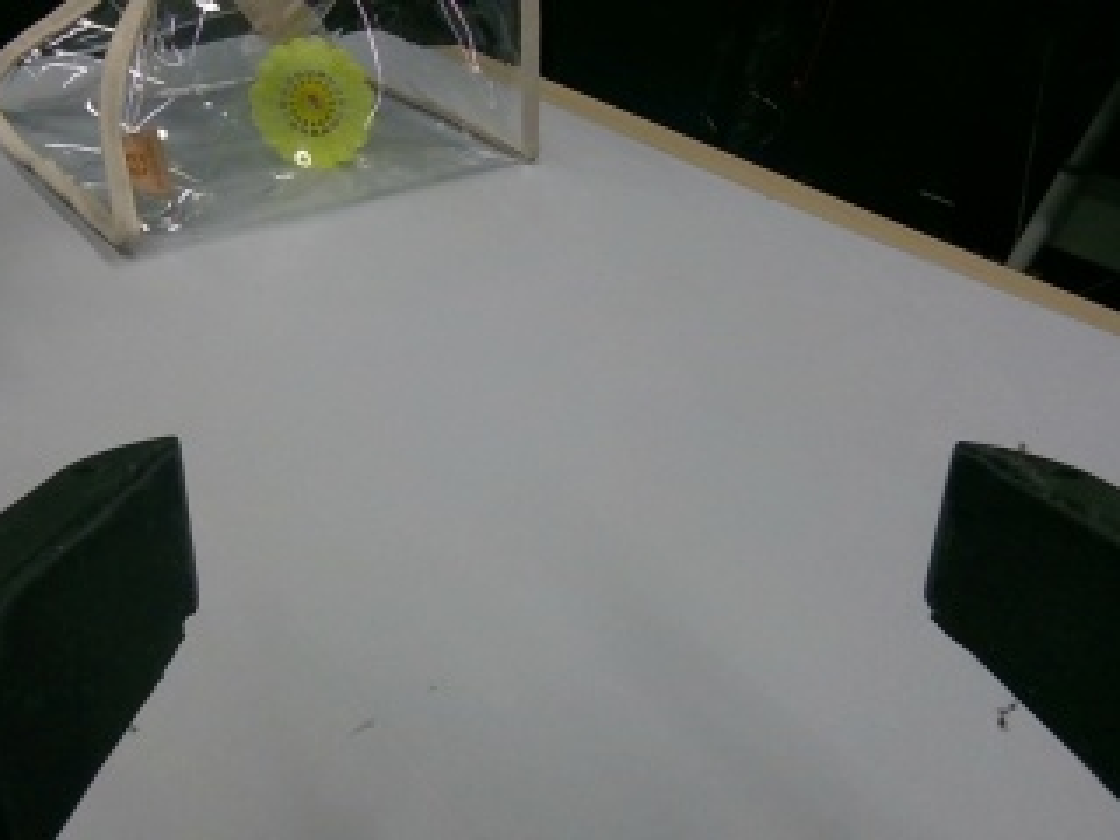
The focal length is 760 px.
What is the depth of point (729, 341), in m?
0.323
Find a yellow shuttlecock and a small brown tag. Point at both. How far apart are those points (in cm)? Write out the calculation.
Yellow shuttlecock: pixel (309, 92), depth ≈ 41.1 cm
Small brown tag: pixel (145, 145), depth ≈ 34.5 cm
Difference across the image ≈ 7.9 cm
Depth difference = 41.1 - 34.5 = 6.6 cm
Distance = √(difference across the image² + depth difference²) = √(7.9² + 6.6²) = 10.3 cm
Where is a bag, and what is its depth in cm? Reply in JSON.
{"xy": [201, 113], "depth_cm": 44.5}
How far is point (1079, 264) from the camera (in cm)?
141.0
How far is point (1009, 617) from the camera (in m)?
0.078
